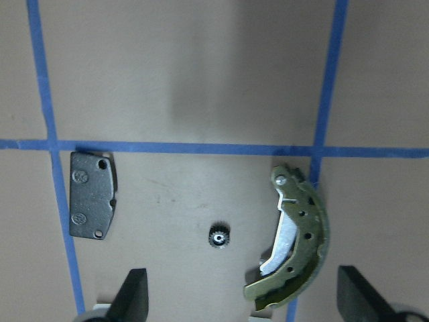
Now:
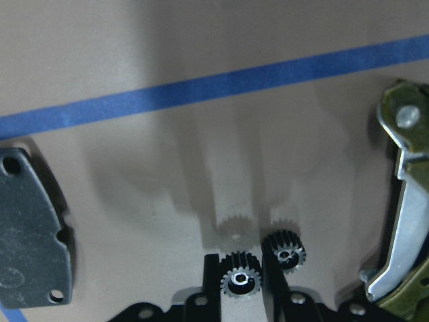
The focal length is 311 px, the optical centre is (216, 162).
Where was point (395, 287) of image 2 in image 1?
[274, 269]
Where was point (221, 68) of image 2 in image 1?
[205, 142]
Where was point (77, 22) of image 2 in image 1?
[148, 111]
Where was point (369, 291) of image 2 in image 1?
[261, 269]
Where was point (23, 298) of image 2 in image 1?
[81, 231]
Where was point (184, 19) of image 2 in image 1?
[193, 119]
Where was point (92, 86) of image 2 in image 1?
[147, 137]
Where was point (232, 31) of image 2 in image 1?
[213, 128]
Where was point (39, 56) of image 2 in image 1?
[128, 120]
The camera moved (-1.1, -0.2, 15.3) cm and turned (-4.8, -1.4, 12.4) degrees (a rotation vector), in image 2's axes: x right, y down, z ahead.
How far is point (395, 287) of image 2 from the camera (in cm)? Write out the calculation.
Match in image 1: (274, 269)
Lens distortion: small
Corrected for the turn = (274, 269) rotated by (4.8, 1.4, -12.4) degrees = (299, 226)
Disparity in x = 299 − 395 = -96 px
Pixels from centre = 299 − 216 = 83 px
Depth = (focal length × move right − pixels from centre × move ahead) ÷ disparity = (311 × (-1.1) − 83 × 15.3) ÷ (-96) = (-342.1 − 1269.9) ÷ (-96) = -1612 ÷ (-96) = 16.8 cm
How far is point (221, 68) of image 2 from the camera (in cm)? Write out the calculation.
Match in image 1: (205, 142)
Lens distortion: small
Corrected for the turn = (205, 142) rotated by (4.8, 1.4, -12.4) degrees = (206, 118)
Disparity in y = 118 − 68 = 50 px
Pixels from centre = 118 − 162 = -44 px
Depth = (focal length × move down − pixels from centre × move ahead) ÷ disparity = (311 × (-0.2) − (-44) × 15.3) ÷ 50 = (-62.2 − (-673.2)) ÷ 50 = 611 ÷ 50 = 12.2 cm
